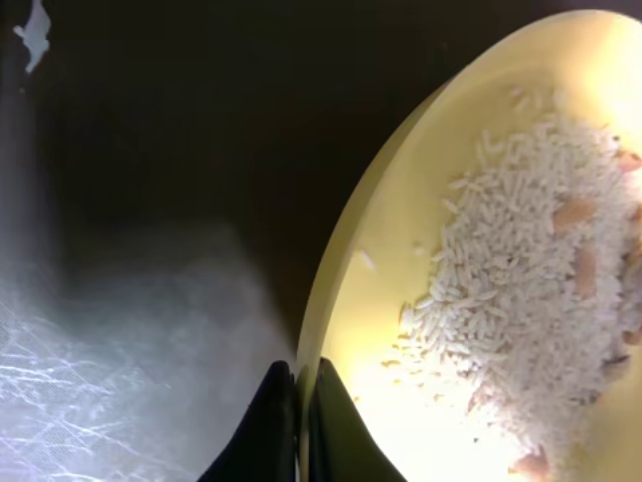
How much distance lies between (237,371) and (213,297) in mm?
28

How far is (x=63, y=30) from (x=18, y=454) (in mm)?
116

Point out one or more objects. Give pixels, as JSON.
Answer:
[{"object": "pale yellow plate", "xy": [417, 201]}]

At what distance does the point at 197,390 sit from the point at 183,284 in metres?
0.037

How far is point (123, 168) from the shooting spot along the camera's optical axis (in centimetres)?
11.6

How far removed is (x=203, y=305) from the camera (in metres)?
0.135

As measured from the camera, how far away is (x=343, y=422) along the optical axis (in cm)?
6.7

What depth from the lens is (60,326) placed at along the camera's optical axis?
117mm

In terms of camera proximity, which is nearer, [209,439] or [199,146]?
[199,146]

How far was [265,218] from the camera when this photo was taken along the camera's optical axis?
0.138m

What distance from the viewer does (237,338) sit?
143 millimetres

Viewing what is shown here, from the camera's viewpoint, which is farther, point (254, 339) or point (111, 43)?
point (254, 339)

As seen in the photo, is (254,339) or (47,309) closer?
(47,309)

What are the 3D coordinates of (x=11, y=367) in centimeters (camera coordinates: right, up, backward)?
(-8.5, -3.5, -11.3)

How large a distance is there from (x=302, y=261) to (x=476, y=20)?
11.1cm

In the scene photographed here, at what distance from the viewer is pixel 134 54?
4.43 inches

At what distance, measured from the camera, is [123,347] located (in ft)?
0.415

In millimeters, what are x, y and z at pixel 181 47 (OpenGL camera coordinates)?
(-39, 54, -118)
